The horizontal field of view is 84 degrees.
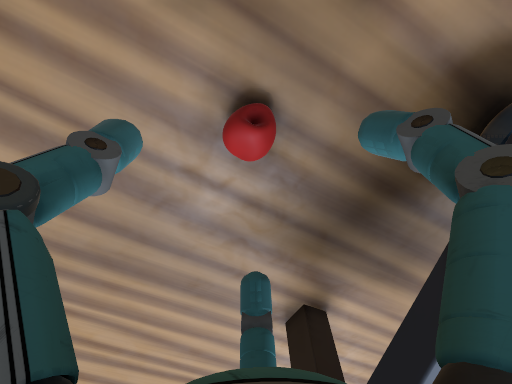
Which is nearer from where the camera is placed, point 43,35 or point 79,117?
point 43,35

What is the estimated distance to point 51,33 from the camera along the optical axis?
213mm

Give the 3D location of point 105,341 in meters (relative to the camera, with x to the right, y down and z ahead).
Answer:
(-0.227, 0.226, 0.430)

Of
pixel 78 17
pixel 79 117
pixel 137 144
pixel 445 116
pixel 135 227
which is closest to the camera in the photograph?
pixel 445 116

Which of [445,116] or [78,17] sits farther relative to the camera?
[78,17]

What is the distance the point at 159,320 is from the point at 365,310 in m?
0.296

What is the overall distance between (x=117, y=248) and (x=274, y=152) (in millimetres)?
214

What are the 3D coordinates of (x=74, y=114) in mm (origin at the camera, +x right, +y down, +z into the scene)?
(-157, -67, 246)

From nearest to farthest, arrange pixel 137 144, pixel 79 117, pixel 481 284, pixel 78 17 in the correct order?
pixel 481 284 → pixel 137 144 → pixel 78 17 → pixel 79 117

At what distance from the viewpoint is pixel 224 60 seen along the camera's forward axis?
0.745 ft

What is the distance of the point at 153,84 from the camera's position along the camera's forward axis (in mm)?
235

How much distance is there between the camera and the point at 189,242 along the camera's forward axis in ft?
1.080

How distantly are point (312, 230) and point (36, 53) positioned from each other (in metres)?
0.298

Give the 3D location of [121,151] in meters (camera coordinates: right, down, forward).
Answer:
(-0.056, -0.017, 0.119)

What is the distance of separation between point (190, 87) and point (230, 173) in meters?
0.087

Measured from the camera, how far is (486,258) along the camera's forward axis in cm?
6.4

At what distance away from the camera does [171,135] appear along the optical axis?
259 mm

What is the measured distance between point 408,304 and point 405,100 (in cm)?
30.0

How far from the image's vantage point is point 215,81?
0.235 m

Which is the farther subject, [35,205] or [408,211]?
[408,211]

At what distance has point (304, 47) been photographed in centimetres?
22.4

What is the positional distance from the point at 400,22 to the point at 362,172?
0.426 feet

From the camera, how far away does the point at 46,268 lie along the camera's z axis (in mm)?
70
